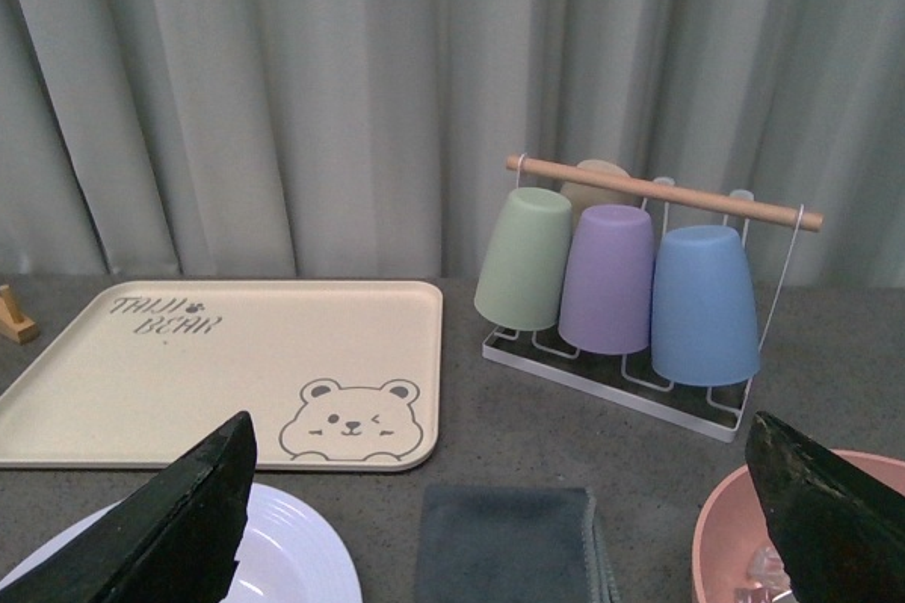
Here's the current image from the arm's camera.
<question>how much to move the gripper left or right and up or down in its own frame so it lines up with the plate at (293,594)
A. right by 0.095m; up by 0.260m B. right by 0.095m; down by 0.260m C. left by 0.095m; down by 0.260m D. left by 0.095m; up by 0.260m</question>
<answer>C</answer>
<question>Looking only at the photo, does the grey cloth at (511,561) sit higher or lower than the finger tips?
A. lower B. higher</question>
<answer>A</answer>
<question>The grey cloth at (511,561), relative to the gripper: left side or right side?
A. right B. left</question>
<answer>A</answer>
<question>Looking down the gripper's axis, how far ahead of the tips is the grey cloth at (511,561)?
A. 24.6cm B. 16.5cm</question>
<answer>B</answer>
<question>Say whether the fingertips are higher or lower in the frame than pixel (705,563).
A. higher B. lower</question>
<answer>A</answer>
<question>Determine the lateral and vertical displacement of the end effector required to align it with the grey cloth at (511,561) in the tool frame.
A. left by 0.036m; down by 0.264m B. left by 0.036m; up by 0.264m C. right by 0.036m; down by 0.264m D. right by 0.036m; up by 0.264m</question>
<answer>C</answer>
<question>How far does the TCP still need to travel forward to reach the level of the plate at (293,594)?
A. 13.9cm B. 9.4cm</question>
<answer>A</answer>
